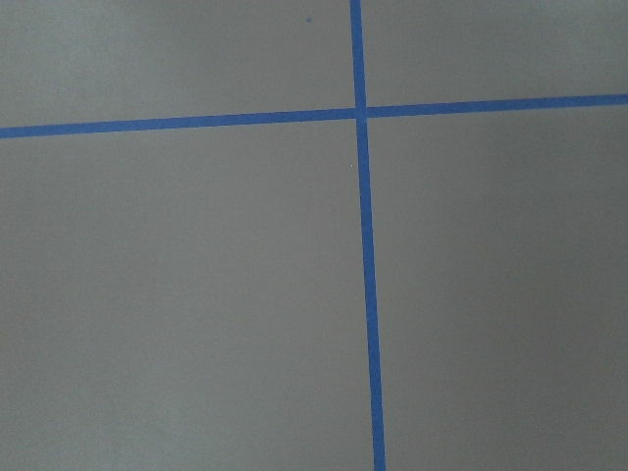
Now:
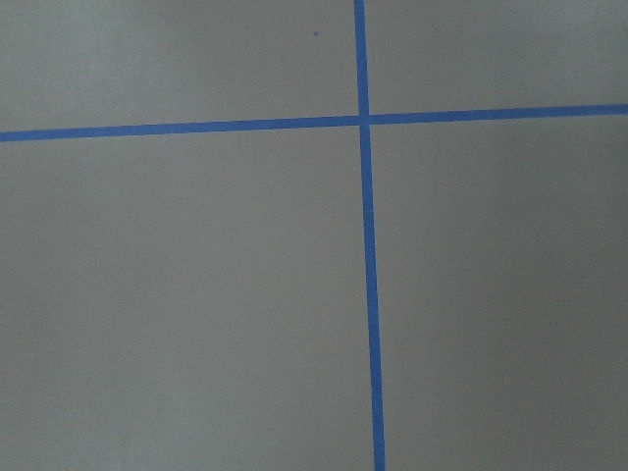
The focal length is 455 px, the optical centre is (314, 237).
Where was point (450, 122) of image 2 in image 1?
[452, 114]
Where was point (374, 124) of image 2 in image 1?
[371, 117]
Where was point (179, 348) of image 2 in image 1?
[170, 354]
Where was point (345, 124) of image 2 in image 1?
[342, 117]
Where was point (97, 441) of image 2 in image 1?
[88, 450]
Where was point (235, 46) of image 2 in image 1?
[224, 35]
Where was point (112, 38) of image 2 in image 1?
[92, 28]
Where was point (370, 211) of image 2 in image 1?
[368, 209]
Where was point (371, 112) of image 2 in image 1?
[368, 104]
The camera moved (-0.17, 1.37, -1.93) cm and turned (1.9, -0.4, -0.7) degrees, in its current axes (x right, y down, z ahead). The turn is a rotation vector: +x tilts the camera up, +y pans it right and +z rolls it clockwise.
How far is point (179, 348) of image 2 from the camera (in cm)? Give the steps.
In image 1: (170, 354)
Lens distortion: small
Without the rotation = (170, 354) rotated by (-1.9, 0.4, 0.7) degrees = (171, 368)
Shift in y = 368 - 348 = 20 px
Pixels from centre = 368 - 237 = 131 px
Depth = (focal length · move down - pixels from centre · move ahead) / shift = (455 · 1.37 - 131 · (-1.93)) / 20 = (623.35 - (-252.83)) / 20 = 876.18 / 20 = 43.8 cm
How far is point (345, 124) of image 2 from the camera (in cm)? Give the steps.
In image 1: (342, 117)
Lens distortion: small
Without the rotation = (342, 117) rotated by (-1.9, 0.4, 0.7) degrees = (346, 133)
Shift in y = 133 - 124 = 9 px, too small to triangulate
Depth ≈ 43.9 cm
